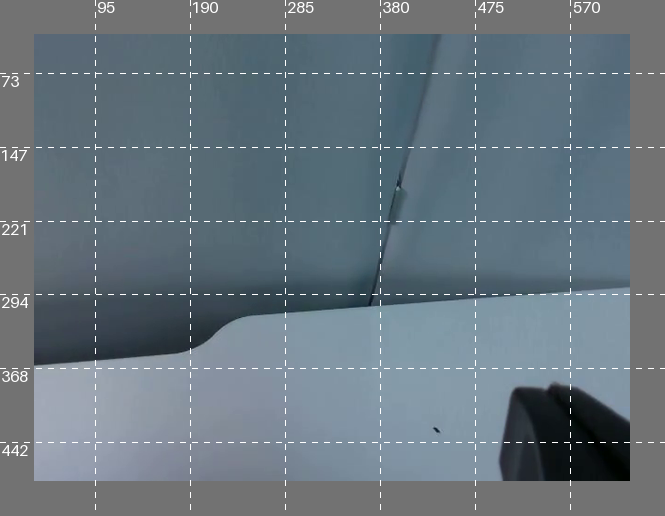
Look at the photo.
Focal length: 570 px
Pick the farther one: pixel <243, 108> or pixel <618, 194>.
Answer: Pixel <618, 194>
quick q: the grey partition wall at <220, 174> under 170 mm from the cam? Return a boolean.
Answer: False
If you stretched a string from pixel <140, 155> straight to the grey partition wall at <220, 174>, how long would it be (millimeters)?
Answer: About 55 mm
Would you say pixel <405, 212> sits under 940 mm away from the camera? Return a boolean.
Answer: True
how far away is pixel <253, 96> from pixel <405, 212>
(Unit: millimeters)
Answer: About 163 mm
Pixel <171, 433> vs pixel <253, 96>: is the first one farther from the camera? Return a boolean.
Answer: True
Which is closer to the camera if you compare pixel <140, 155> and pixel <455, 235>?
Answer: Pixel <140, 155>
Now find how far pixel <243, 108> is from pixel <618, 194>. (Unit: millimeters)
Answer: About 301 mm
